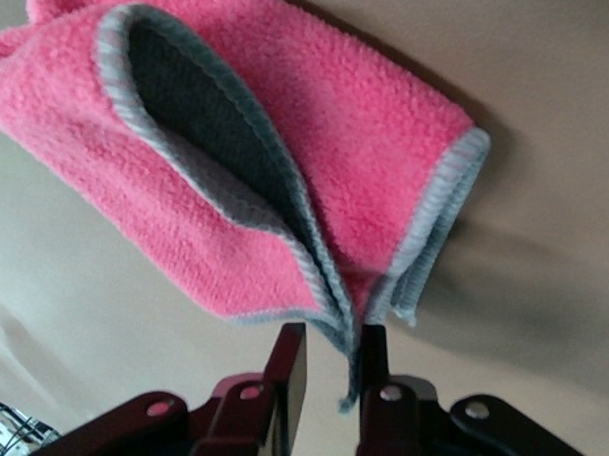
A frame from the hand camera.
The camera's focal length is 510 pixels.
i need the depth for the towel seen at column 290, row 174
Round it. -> About 5 in.
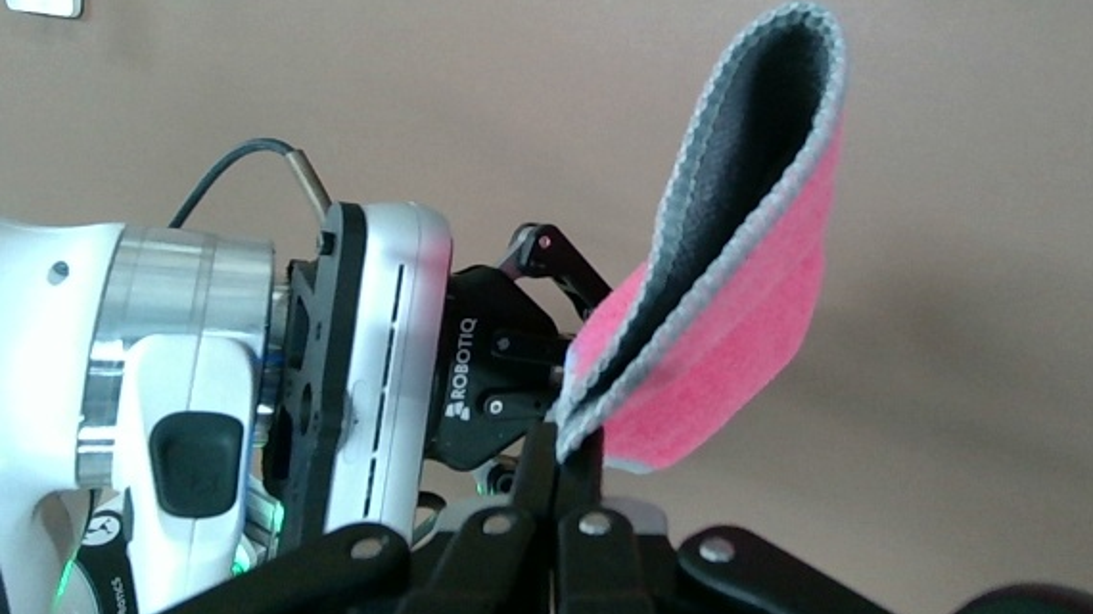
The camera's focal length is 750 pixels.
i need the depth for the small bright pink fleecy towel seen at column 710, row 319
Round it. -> About 6 in.
